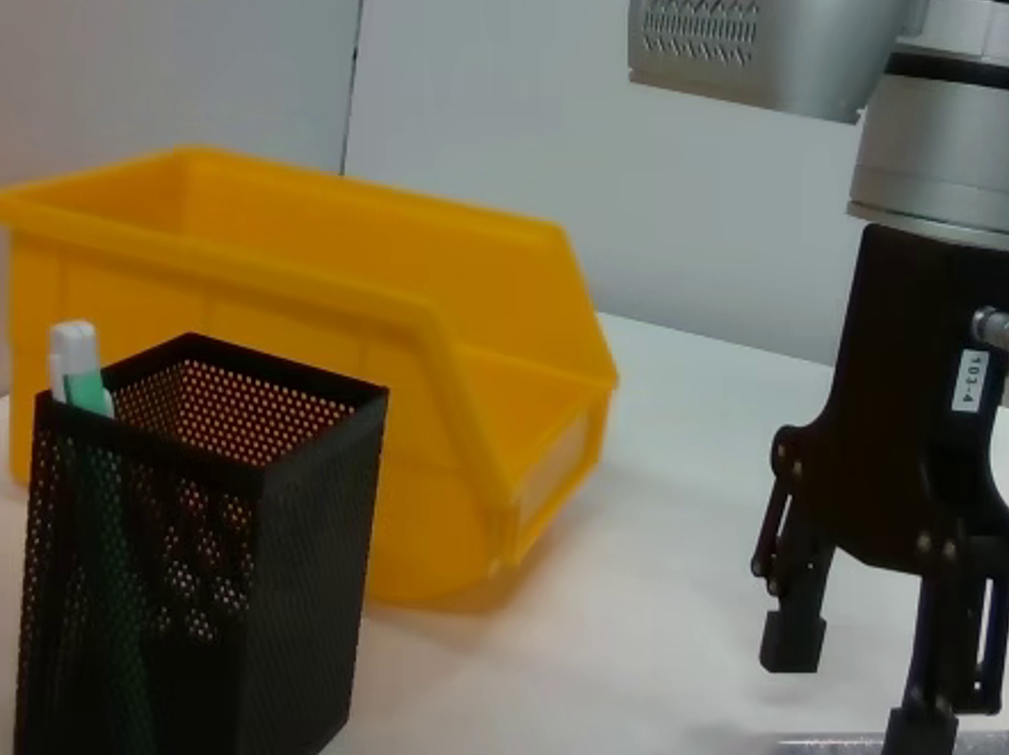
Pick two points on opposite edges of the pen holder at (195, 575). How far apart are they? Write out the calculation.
Actual size ≈ 9.7 cm
Edges: (25, 537), (366, 567)
Apparent size = sqrt((366 - 25)^2 + (567 - 537)^2) = 342 px
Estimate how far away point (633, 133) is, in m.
0.89
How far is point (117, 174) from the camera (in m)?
0.58
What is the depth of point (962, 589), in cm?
37.1
